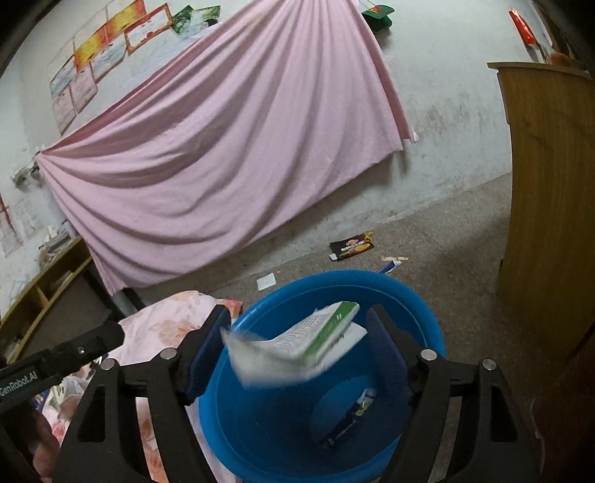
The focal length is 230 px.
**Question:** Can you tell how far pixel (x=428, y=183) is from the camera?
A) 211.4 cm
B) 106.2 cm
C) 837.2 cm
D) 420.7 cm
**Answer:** B

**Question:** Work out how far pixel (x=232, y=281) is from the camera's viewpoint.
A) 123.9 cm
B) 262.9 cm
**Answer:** A

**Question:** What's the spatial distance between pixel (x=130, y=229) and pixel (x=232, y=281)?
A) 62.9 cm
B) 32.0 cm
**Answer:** A

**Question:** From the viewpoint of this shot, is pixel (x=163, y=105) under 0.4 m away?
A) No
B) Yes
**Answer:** A

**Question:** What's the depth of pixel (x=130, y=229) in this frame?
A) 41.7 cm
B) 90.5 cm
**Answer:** B

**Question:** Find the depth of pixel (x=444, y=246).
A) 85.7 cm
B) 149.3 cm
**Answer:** A

